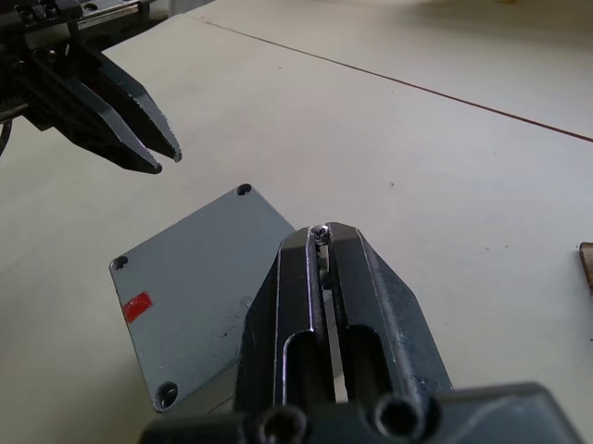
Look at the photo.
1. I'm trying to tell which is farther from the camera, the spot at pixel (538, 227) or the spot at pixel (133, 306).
the spot at pixel (538, 227)
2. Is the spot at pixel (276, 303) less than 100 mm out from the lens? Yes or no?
yes
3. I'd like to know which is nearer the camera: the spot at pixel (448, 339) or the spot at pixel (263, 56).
the spot at pixel (448, 339)
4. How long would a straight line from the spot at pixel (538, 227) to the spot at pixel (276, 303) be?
about 159 mm
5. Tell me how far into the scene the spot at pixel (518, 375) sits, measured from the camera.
about 130 mm
